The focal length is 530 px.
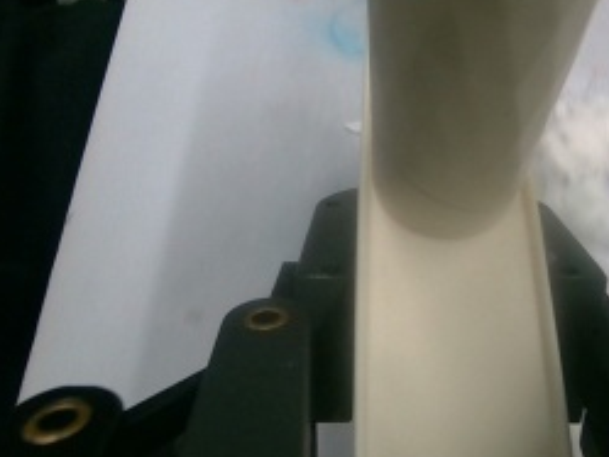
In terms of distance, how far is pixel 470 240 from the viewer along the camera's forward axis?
83 mm

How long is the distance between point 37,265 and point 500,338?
206 mm

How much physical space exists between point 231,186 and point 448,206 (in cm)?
11.1

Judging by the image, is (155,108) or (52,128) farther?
(52,128)

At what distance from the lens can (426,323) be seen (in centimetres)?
7.6

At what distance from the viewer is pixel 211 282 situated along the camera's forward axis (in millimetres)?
168

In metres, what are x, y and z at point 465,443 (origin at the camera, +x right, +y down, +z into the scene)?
(0.021, 0.028, 0.067)

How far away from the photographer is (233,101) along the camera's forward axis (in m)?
0.202

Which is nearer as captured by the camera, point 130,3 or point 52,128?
point 130,3

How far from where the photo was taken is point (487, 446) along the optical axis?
0.066m

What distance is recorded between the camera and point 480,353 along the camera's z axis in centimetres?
7.3

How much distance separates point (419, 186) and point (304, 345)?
1.25 inches

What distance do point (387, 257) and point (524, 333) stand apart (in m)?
0.023

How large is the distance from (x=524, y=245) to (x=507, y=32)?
0.122ft

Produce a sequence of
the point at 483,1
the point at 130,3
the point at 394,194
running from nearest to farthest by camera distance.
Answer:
the point at 483,1 → the point at 394,194 → the point at 130,3

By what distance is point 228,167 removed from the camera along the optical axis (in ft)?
0.617

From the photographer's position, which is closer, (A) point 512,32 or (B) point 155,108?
(A) point 512,32

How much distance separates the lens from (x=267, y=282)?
0.168 m

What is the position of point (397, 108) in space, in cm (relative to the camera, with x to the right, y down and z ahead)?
(1.3, -1.7, 7.4)

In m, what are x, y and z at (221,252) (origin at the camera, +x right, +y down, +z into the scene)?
(-0.025, 0.008, 0.173)

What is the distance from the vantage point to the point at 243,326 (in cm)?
7.3

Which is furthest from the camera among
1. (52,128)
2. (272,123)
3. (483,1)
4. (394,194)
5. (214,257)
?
(52,128)
